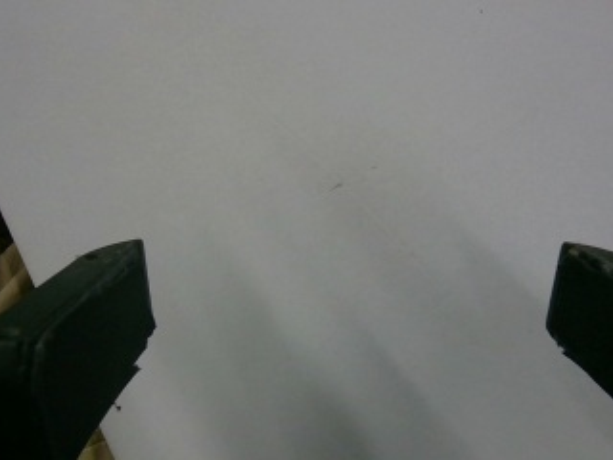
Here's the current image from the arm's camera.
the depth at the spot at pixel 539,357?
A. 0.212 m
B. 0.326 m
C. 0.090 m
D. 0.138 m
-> D
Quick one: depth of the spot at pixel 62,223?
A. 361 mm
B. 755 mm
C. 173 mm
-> C
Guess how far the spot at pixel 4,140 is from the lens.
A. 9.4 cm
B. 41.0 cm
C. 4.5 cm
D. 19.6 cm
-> D
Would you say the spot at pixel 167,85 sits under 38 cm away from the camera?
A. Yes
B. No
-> A
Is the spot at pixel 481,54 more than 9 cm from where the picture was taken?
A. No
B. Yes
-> B
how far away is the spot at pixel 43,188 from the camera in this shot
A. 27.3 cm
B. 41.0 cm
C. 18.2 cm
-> C
